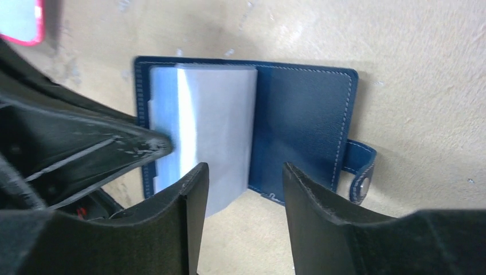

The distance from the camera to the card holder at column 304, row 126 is 164 mm.
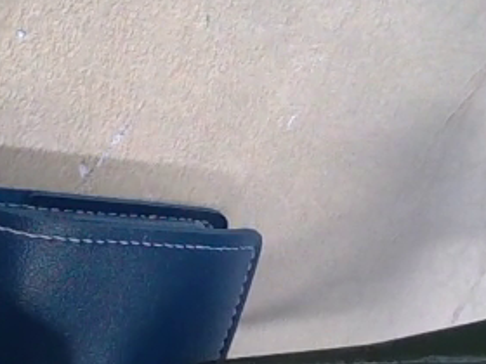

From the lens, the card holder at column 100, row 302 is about 148 mm away.
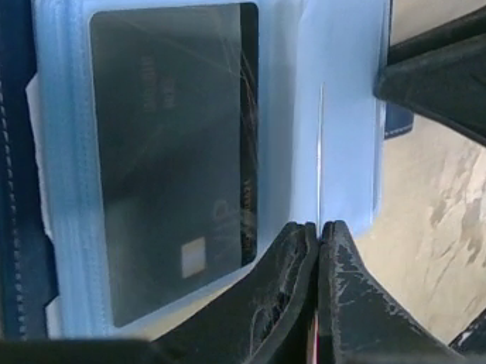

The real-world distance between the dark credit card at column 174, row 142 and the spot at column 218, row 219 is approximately 33 mm.
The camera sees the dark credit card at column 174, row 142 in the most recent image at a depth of 177 mm.
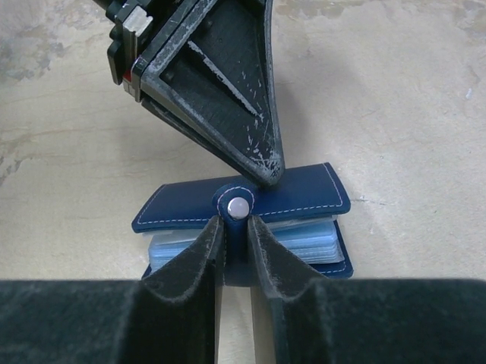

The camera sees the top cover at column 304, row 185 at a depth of 176 mm.
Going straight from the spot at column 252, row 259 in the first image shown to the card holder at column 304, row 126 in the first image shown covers 142 mm.
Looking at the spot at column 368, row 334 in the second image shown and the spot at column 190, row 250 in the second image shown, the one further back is the spot at column 368, row 334 in the second image shown.
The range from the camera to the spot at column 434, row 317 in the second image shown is 297 mm.
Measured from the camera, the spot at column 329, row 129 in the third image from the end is 210 mm away.
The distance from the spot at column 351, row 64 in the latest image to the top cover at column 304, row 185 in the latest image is 131 mm.
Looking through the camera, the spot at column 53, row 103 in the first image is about 133 mm away.
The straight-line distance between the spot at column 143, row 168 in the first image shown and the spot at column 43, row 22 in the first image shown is 311 mm.
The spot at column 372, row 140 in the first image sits 153 mm from the camera.
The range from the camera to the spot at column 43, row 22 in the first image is 328 mm.
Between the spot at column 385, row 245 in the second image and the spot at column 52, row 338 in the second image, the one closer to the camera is the spot at column 52, row 338 in the second image.
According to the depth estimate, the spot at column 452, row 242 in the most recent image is 186 mm from the camera.
